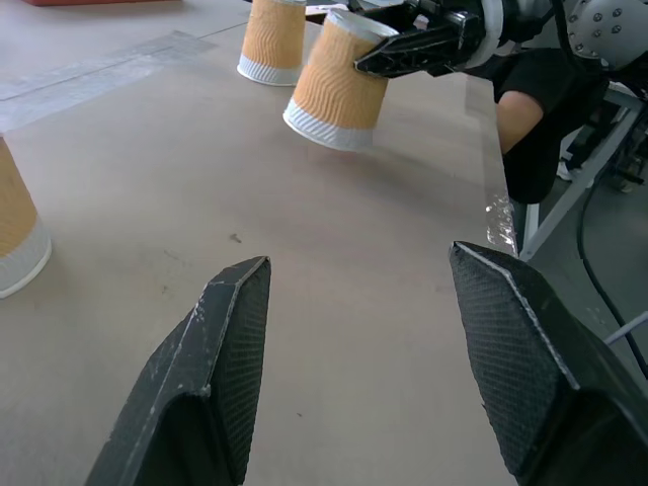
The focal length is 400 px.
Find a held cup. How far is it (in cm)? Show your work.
Location: (338, 86)
Endpoints: (320, 144), (370, 19)
Size in the image = √((370 - 320)² + (144 - 19)²) = 135 px
Physical size ≈ 9.2 cm
Depth = focal length × physical size / size in the image = 400 × 9.2 / 135 = 27.3 cm
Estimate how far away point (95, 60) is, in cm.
37.2
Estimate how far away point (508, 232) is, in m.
0.30
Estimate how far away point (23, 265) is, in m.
0.18
